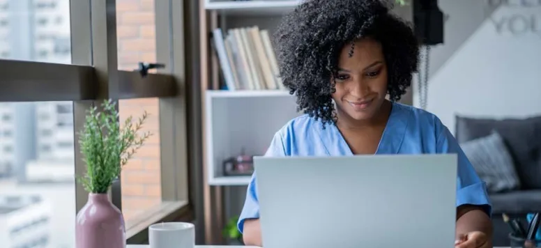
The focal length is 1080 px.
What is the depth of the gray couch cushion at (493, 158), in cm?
504.6
